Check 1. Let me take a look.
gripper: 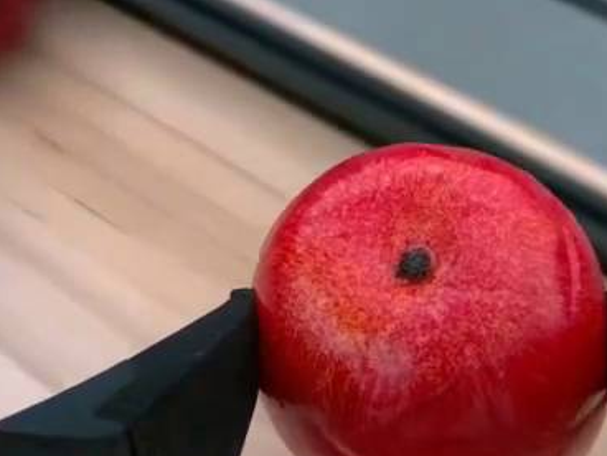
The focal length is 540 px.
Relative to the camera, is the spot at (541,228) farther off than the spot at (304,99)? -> No.
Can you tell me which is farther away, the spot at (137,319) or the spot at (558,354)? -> The spot at (137,319).
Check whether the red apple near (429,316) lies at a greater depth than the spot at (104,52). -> No.
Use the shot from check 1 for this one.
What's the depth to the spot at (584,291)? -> 8.7 cm.
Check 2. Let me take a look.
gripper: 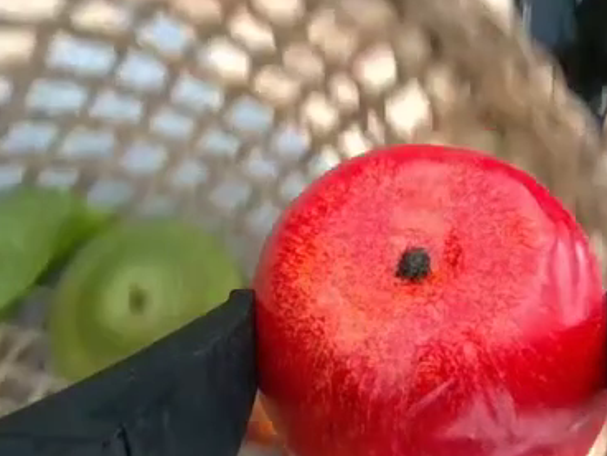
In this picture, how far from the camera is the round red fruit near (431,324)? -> 8.5 cm.
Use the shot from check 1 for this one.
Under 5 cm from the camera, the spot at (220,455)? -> No.
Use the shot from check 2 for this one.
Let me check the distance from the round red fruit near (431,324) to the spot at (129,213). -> 21.9 cm.
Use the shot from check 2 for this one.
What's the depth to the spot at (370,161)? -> 10.4 cm.
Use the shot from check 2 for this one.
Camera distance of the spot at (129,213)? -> 27.6 cm.
